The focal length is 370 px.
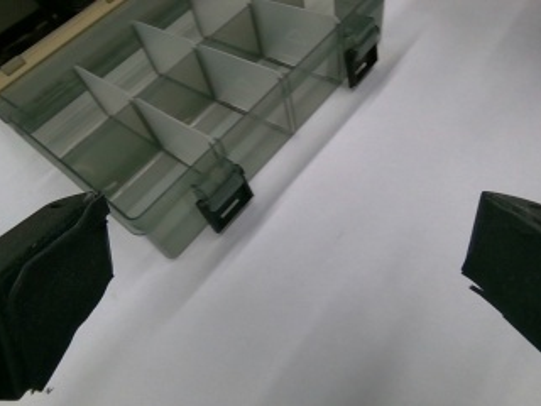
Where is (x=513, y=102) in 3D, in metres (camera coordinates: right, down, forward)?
(0.128, -0.053, 0.195)

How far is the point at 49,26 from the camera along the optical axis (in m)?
1.756

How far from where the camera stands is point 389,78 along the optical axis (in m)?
0.222

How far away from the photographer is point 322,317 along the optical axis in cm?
15.2

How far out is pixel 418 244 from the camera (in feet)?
0.529

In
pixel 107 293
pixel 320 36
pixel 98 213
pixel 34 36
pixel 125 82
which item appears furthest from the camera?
pixel 34 36

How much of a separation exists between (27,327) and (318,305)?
11.4 centimetres

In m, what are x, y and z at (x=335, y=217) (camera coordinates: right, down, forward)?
(0.031, 0.007, 0.177)

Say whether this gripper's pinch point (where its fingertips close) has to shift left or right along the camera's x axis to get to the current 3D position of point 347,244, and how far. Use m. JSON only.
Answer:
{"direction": "right", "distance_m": 0.028}

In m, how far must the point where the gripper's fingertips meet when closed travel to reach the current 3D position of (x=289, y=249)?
0.060

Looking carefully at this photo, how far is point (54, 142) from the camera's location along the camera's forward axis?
0.239 meters

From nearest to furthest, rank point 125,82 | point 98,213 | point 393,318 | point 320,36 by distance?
point 98,213, point 393,318, point 320,36, point 125,82

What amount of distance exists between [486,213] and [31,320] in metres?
0.095

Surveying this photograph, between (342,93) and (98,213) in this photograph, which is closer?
(98,213)

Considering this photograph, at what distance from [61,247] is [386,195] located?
145mm

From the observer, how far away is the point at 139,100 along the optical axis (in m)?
0.183

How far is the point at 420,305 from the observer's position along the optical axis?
0.147 meters

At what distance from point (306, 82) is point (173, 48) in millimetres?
92

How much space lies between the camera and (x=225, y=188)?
166 millimetres

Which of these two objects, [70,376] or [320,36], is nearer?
[70,376]

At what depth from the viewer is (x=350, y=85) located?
8.48 inches

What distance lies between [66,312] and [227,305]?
0.095 meters

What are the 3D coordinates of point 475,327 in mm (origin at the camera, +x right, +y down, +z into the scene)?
(77, 47, 139)

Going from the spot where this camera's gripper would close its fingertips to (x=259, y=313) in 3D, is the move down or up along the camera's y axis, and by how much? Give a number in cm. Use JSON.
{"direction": "down", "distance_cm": 4.0}

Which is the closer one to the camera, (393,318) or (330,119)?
(393,318)

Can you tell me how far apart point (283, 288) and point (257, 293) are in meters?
0.011

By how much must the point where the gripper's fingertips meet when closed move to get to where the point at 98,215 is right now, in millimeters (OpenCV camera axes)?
(-47, -5, -29)
